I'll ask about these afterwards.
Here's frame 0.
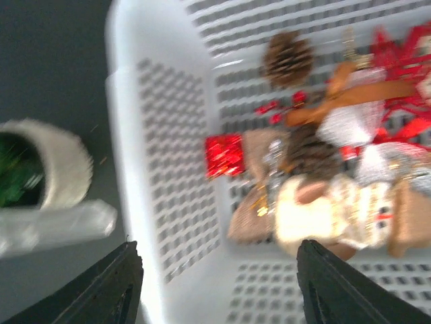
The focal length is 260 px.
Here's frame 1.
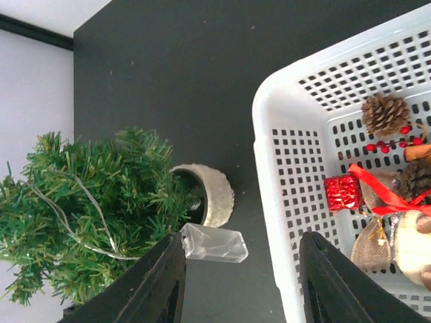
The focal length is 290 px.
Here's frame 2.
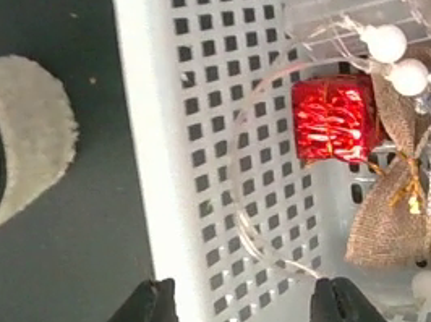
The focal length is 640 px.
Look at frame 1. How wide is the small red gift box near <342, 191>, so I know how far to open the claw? 3.4 cm
